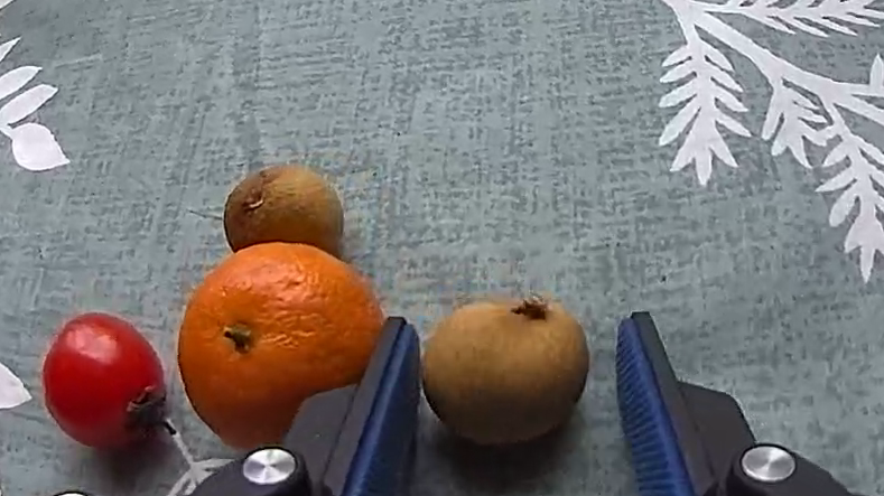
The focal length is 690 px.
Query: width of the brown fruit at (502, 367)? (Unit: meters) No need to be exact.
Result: 0.03 m.
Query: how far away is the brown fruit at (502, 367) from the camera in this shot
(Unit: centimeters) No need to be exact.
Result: 11 cm.
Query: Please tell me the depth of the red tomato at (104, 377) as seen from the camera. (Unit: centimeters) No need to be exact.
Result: 12 cm.
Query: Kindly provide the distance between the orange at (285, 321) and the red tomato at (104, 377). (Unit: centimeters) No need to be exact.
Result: 5 cm.
